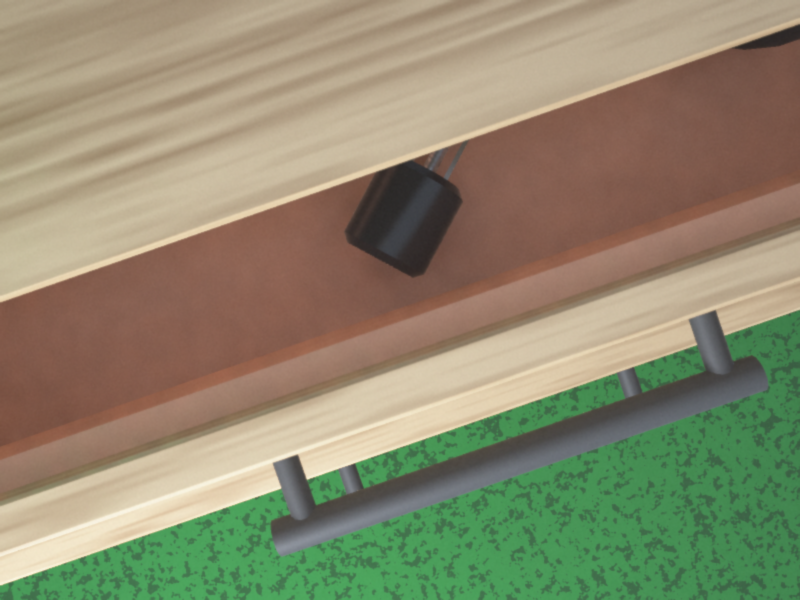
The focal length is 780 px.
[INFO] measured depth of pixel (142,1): 16.5 centimeters
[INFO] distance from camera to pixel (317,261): 27.6 centimeters
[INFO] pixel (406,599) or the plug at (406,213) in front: the plug at (406,213)
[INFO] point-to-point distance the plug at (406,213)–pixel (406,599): 35.6 centimeters
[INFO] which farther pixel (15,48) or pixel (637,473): pixel (637,473)
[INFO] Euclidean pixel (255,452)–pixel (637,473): 39.5 centimeters
